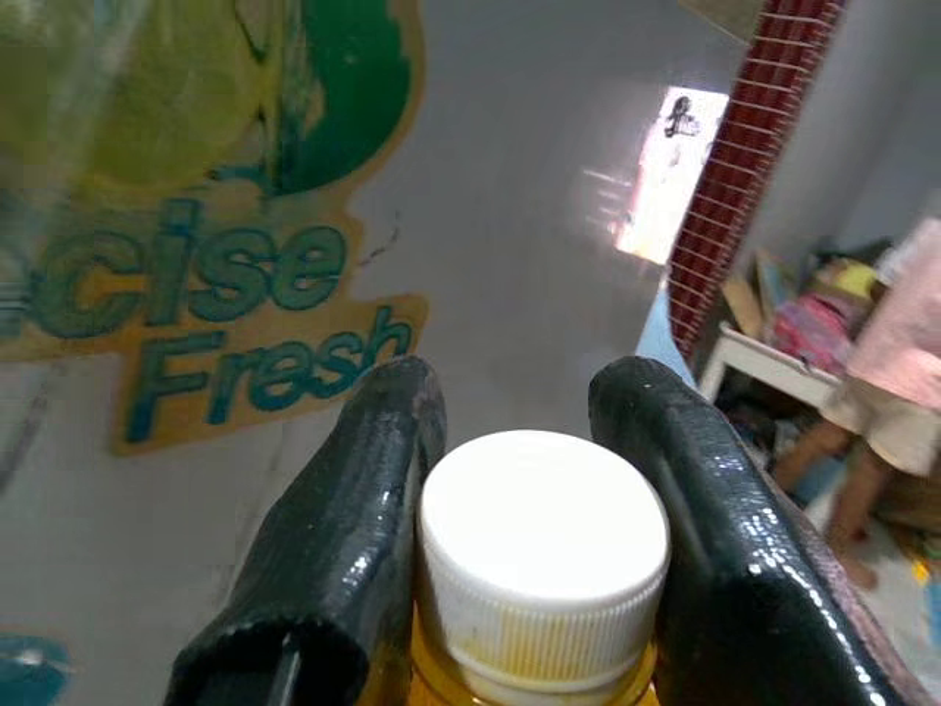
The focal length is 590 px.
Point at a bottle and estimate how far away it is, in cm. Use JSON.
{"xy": [543, 550], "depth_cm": 6.1}
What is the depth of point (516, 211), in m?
0.266
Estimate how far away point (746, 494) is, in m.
0.062
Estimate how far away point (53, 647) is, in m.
0.200
